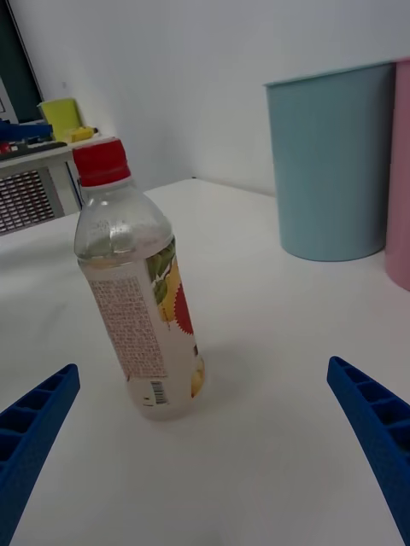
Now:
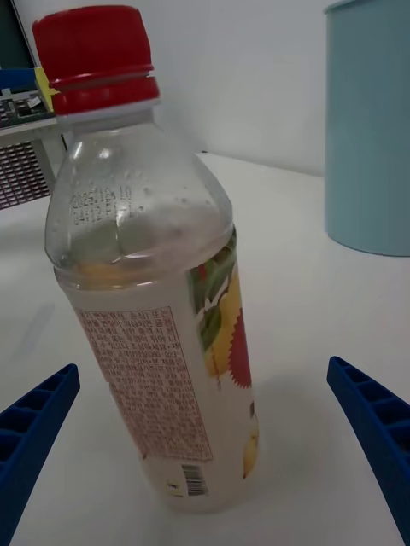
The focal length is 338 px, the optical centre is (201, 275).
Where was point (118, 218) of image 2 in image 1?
[110, 234]
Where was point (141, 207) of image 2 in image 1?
[121, 229]
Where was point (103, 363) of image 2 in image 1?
[103, 313]
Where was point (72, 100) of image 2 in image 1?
[89, 180]
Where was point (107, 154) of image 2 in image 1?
[105, 203]
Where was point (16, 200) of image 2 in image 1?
[22, 221]
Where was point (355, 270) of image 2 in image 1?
[296, 272]
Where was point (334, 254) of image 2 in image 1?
[283, 261]
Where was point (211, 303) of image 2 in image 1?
[160, 277]
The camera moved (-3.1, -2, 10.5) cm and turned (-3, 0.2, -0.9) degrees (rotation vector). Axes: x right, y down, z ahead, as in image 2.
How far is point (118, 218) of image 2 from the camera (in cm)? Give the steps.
Same point in image 1: (110, 234)
Lens distortion: small
Without the rotation = (110, 234) rotated by (3, -0.2, 0.9) degrees = (109, 214)
Shift in x = 109 - 118 = -9 px, too small to triangulate
Estimated depth ≈ 9.4 cm
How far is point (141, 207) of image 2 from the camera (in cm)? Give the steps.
Same point in image 1: (121, 229)
Lens distortion: small
Without the rotation = (121, 229) rotated by (3, -0.2, 0.9) degrees = (120, 210)
Shift in x = 120 - 141 = -21 px
Pixels from centre = 120 - 201 = -81 px
Depth = (focal length × move right - pixels from centre × move ahead) / shift = (338 × (-3.1) - (-81) × 10.5) / (-21) = (-1047.8 - (-850.5)) / (-21) = -197.3 / (-21) = 9.4 cm
